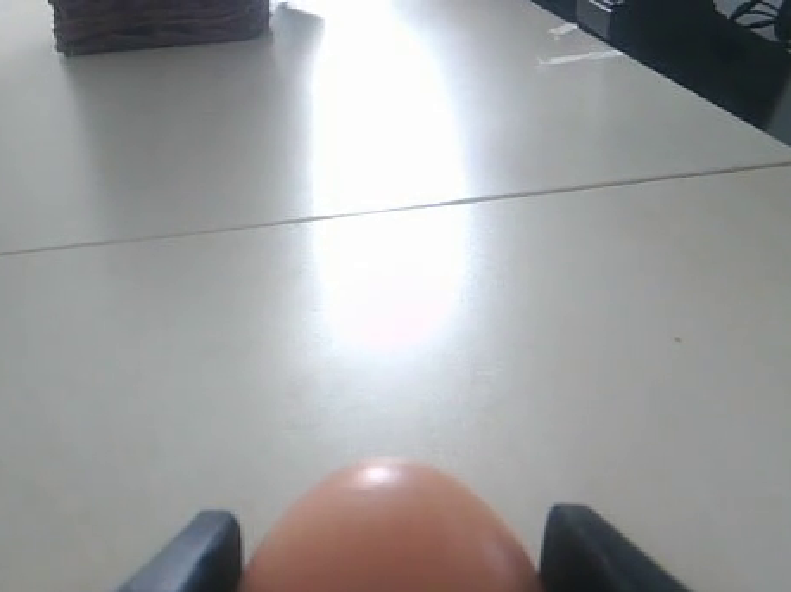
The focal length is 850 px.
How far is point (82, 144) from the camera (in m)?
0.62
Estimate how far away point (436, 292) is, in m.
0.40
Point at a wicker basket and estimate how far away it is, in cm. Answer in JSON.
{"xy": [90, 26], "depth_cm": 88.4}
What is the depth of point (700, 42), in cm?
86.4
